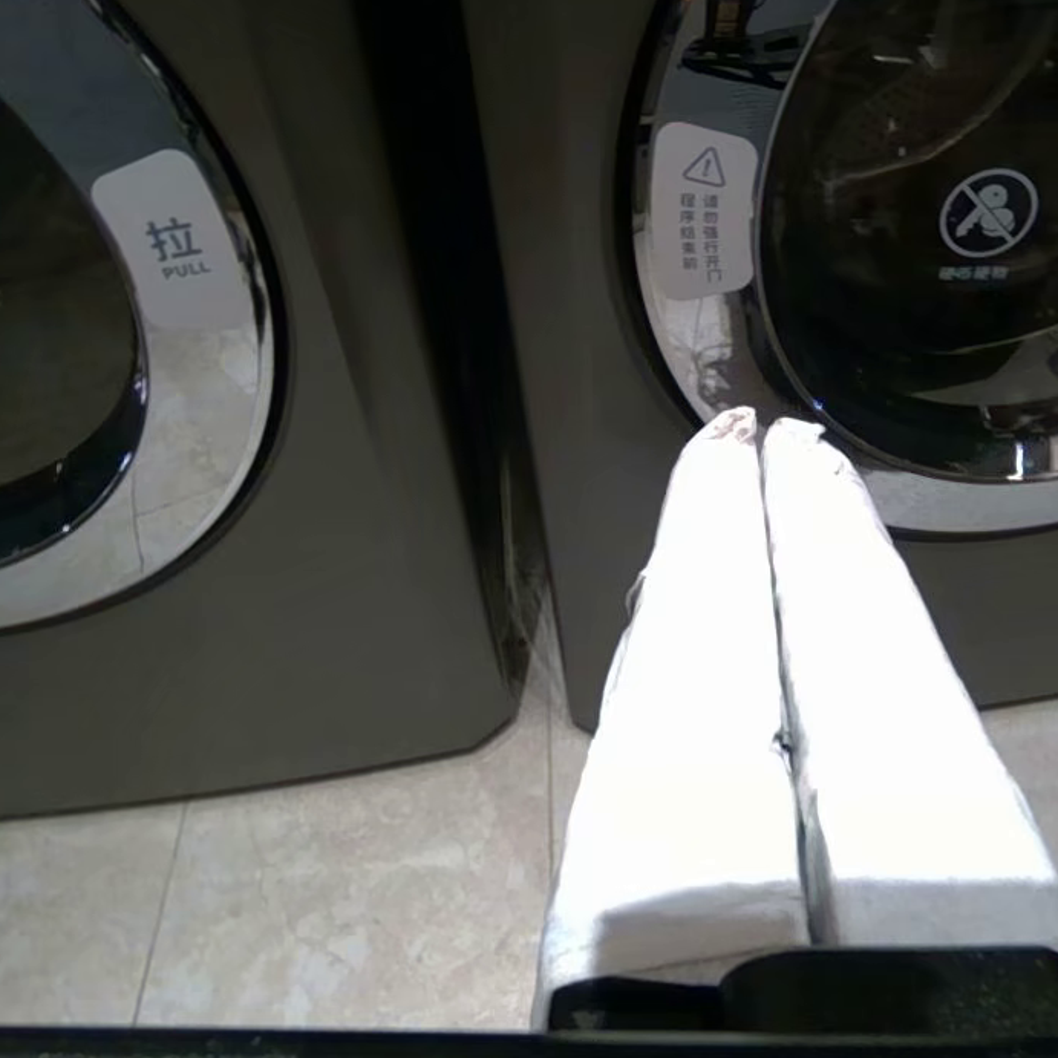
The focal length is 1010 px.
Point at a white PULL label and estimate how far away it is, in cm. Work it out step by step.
Position in the image: (703, 160)
Endpoints: (698, 297), (705, 129)
Size in the image = sqrt((705 - 698)^2 + (297 - 129)^2) = 168 px
True size ≈ 9.0 cm
Depth = focal length * true size / size in the image = 1010 * 9.0 / 168 = 54.1 cm
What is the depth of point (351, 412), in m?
0.61
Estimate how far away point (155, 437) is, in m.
0.58
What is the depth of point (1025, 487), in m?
0.69
